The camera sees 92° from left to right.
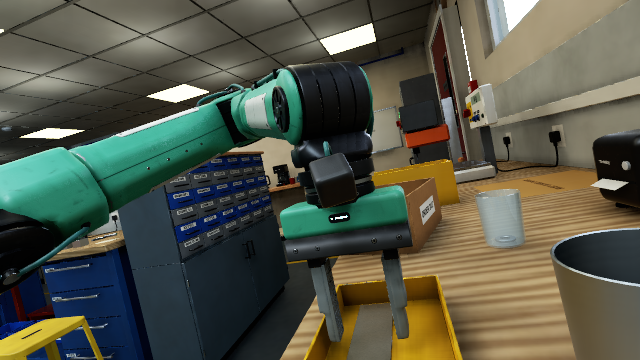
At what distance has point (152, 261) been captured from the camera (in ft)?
5.692

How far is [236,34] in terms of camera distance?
292.8 centimetres

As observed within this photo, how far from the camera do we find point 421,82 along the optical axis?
10.866 feet

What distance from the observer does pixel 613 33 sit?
75.4 cm

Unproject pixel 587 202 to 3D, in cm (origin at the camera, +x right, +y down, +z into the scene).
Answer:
(53.2, 4.5, 61.6)

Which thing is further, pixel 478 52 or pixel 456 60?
pixel 456 60

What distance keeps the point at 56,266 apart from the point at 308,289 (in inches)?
71.90

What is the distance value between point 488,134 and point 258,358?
1.787 metres

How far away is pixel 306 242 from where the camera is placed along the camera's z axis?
0.275 m

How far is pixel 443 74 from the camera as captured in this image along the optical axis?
2711mm

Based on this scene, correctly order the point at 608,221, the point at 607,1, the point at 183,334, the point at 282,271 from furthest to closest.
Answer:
the point at 282,271
the point at 183,334
the point at 607,1
the point at 608,221

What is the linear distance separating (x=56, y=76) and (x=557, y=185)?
157.79 inches

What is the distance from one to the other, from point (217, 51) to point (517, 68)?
9.120 feet

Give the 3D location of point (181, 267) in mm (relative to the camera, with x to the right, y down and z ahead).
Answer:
(-757, 478, 1691)

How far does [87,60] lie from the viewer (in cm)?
282.8

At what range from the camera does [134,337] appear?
175.9 centimetres

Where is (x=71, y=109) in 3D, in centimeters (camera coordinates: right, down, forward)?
(-322.6, -91.5, 401.7)

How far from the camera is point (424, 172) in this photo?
874mm

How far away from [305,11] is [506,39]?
183.8 centimetres

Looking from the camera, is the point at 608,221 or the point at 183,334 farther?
the point at 183,334

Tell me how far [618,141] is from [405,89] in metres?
3.043

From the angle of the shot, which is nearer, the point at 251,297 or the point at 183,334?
the point at 183,334

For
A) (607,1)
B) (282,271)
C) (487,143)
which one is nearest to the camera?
(607,1)
